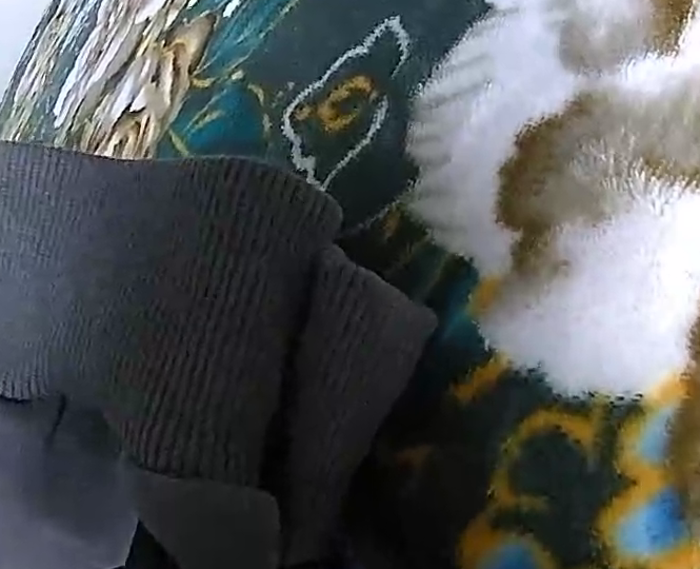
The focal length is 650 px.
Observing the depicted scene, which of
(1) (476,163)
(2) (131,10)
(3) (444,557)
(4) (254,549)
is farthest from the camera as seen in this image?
(2) (131,10)

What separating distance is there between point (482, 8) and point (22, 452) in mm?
142

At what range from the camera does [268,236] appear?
0.100m

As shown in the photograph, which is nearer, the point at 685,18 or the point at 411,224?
the point at 685,18

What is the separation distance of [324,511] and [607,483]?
0.149ft

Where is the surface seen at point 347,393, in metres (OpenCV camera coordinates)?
(0.000, 0.017, 0.103)

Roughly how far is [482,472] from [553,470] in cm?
1.4

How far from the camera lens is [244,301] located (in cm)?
9.8

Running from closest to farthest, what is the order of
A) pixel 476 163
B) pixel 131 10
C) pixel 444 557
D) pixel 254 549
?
pixel 254 549 → pixel 444 557 → pixel 476 163 → pixel 131 10

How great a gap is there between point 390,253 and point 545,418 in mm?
56

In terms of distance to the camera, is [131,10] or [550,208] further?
[131,10]

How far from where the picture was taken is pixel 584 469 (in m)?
0.095

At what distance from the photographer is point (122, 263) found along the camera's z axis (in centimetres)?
9.8

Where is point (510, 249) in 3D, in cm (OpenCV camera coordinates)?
(3.0, -0.7, 12.0)

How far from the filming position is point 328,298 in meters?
0.104

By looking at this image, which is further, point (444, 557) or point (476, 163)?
point (476, 163)

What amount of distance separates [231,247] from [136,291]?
17mm

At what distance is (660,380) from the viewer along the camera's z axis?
0.297 feet

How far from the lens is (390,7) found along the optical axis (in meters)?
0.179

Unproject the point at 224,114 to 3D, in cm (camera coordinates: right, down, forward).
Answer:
(-4.8, -6.8, 24.6)

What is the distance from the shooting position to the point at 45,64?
835 mm

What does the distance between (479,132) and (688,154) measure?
0.162ft

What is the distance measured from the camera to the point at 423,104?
0.499ft
